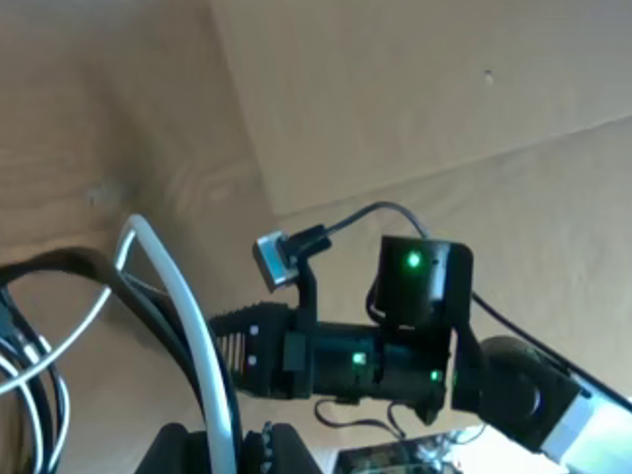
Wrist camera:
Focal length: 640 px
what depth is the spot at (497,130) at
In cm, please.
Looking through the camera, the spot at (497,130) is about 96.3 cm away.
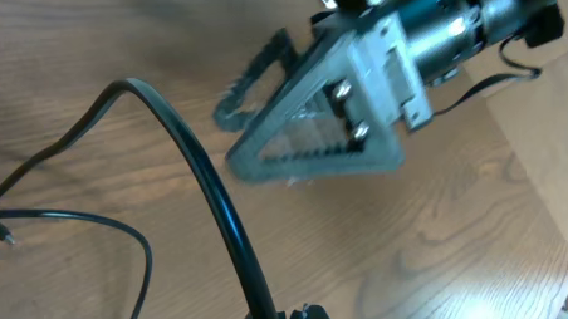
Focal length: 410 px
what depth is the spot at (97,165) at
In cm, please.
Looking through the camera, the spot at (97,165) is about 36.1 cm away.
